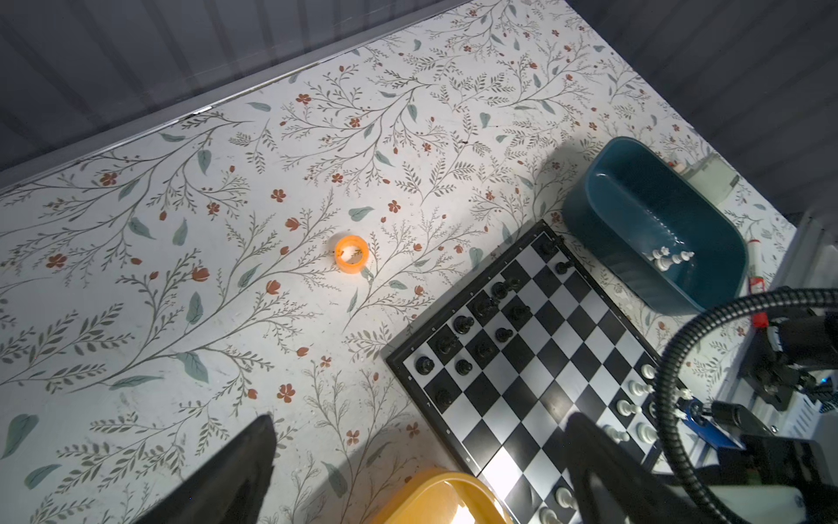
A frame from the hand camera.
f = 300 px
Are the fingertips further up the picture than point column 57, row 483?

Yes.

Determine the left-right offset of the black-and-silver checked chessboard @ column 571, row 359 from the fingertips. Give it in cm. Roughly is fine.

19 centimetres to the right or so.

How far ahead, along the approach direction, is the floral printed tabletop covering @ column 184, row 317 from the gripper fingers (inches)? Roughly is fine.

7 inches in the pointing direction.

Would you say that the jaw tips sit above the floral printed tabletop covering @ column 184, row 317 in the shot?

No.

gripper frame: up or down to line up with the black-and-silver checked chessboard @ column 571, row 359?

It's down in the gripper's frame.

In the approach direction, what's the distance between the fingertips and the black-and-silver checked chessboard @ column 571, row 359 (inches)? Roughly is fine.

Roughly 8 inches ahead of the tips.

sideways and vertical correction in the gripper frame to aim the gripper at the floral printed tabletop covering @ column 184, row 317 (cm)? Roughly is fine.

Move 24 centimetres to the left and 9 centimetres down.

